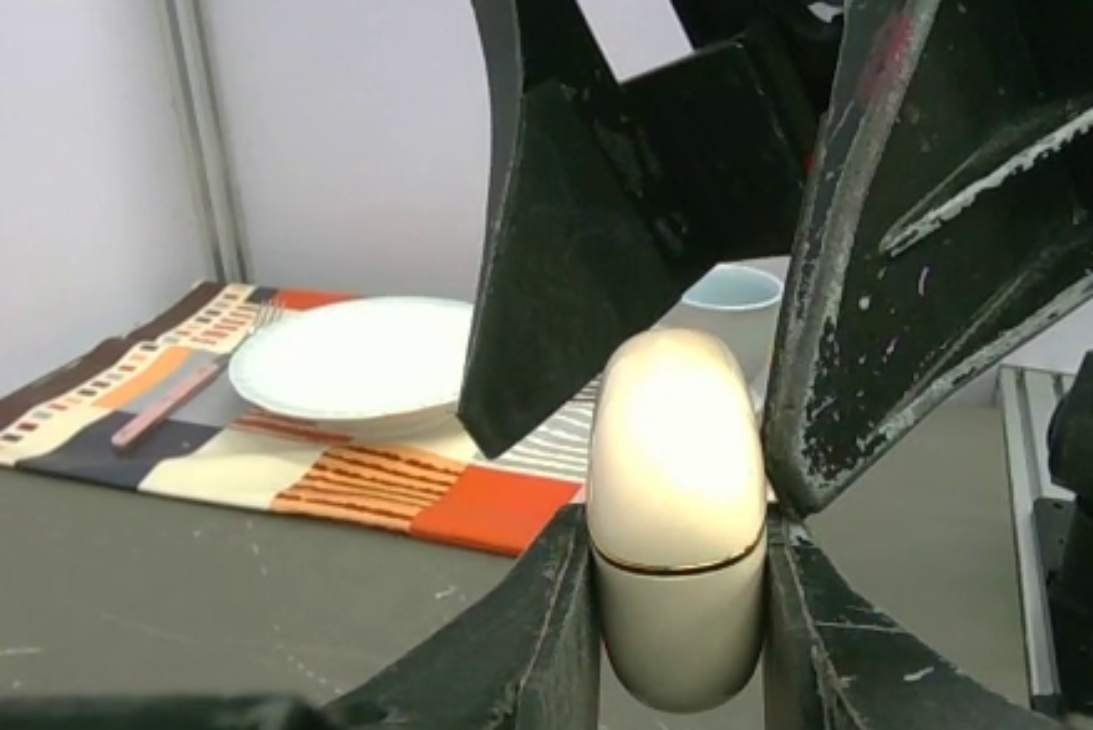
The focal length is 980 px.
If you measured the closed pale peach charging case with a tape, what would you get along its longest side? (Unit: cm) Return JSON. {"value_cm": 5}
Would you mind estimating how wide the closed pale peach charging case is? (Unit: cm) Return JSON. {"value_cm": 2}
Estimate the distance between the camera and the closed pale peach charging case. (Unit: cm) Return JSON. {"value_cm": 12}
